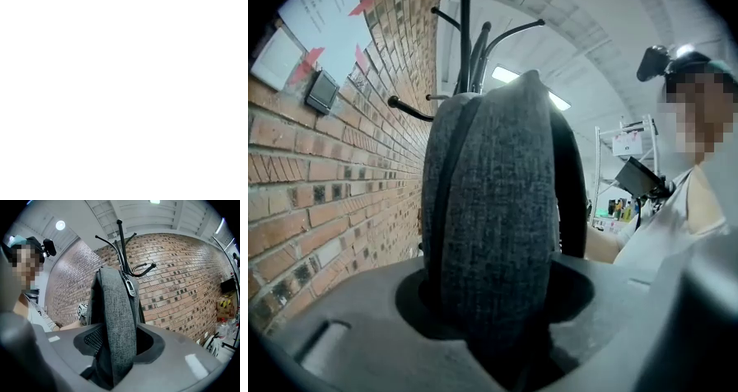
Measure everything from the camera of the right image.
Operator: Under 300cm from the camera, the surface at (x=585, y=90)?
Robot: yes
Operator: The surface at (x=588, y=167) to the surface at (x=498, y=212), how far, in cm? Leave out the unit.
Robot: 468.0
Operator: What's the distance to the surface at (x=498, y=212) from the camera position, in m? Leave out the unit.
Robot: 0.065
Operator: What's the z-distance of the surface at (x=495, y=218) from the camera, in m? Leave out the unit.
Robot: 0.065
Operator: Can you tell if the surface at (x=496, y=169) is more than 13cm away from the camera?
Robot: no
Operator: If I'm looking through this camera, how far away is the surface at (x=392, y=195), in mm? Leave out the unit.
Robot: 711
